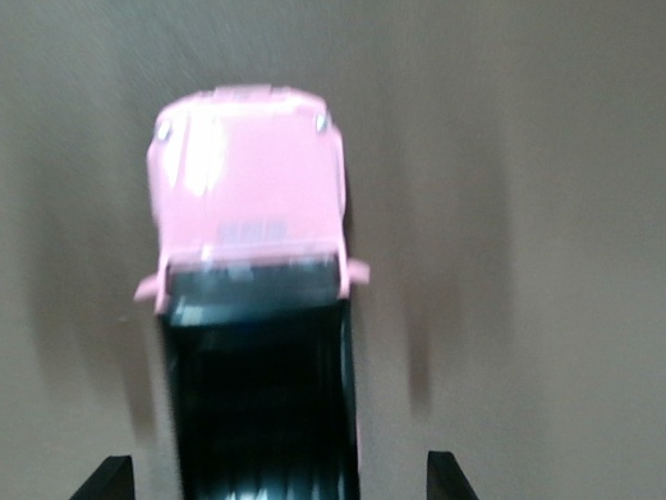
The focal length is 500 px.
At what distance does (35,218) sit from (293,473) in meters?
0.105

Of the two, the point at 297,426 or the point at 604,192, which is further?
the point at 604,192

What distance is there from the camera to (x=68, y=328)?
147 millimetres

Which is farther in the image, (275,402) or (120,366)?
(120,366)

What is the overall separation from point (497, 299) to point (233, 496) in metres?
0.102

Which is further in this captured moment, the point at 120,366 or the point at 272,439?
the point at 120,366

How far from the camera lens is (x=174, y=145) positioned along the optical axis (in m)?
0.133

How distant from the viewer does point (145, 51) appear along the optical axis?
5.64 inches

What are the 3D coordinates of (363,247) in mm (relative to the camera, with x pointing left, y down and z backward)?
(-10, -1, -157)

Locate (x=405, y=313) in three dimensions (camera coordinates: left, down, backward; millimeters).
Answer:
(-24, 21, -161)

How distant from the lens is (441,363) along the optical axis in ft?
0.540

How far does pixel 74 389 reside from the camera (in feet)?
0.489

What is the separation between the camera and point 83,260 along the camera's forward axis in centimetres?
14.6

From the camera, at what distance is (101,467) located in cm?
13.4

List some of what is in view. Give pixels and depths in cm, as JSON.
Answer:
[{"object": "jeep", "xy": [249, 207], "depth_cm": 13.3}]

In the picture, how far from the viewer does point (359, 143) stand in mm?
154

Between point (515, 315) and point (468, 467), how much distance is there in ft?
0.182

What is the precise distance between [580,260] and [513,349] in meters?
0.037
